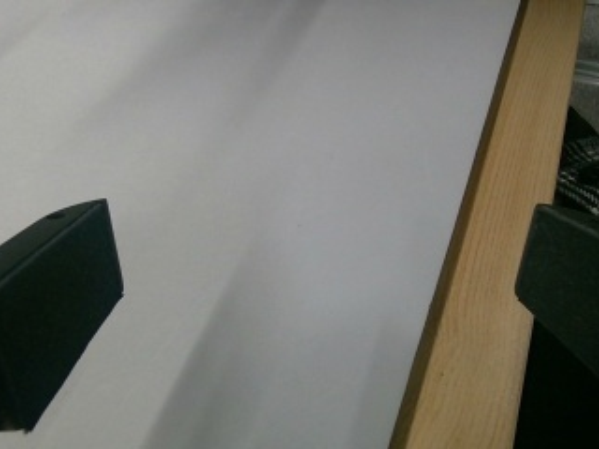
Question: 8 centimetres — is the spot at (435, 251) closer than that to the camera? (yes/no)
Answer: no

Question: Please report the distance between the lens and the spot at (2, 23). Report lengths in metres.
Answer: About 0.230 metres from the camera.

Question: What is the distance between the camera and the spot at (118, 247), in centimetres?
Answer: Somewhere near 14.3 centimetres.

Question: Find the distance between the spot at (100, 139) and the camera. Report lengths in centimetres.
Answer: About 17.3 centimetres from the camera.

